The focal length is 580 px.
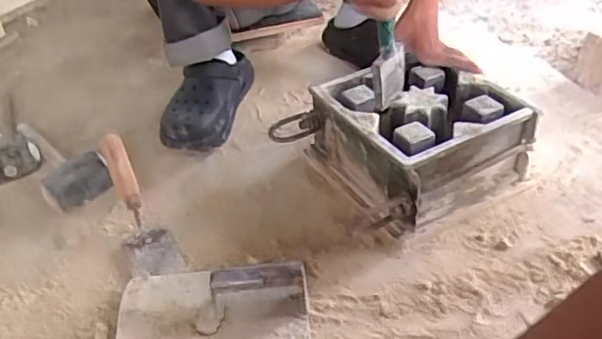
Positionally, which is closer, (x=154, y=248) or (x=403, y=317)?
(x=403, y=317)

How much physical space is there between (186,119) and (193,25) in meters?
0.14

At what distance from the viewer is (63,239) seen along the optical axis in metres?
0.84

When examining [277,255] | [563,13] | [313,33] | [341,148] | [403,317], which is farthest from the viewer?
[563,13]

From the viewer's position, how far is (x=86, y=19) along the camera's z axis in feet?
4.42

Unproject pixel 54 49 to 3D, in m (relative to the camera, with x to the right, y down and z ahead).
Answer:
(-0.539, -0.262, 1.255)

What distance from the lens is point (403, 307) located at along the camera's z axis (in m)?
0.69

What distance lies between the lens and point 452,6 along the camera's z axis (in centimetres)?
137.3

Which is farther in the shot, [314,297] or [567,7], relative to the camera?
[567,7]

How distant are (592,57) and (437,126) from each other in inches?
17.20

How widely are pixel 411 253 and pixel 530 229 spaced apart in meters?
0.17

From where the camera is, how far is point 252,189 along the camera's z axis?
846 millimetres

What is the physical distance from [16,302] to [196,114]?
1.213 ft

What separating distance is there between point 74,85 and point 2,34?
33.0 cm

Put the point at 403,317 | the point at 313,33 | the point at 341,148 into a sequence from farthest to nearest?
the point at 313,33 → the point at 341,148 → the point at 403,317

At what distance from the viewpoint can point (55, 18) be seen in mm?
1368

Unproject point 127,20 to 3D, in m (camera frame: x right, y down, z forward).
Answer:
(-0.398, -0.343, 1.319)

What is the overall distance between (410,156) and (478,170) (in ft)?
0.45

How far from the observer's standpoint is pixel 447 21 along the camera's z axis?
1279 millimetres

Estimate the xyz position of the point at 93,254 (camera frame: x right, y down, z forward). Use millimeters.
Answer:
(-289, 118, 803)

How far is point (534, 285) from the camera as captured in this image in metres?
0.71

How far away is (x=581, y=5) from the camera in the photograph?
1.36m

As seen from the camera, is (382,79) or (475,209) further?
(475,209)
